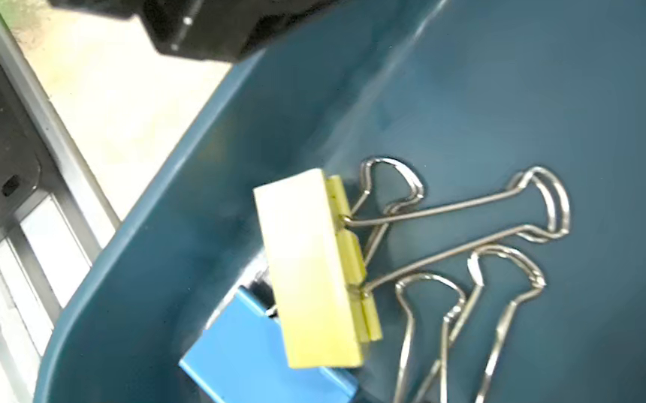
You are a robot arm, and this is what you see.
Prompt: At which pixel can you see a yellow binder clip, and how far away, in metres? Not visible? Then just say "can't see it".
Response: x=315, y=284, 0.149 metres

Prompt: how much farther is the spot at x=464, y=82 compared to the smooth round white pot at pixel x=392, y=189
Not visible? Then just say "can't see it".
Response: can't see it

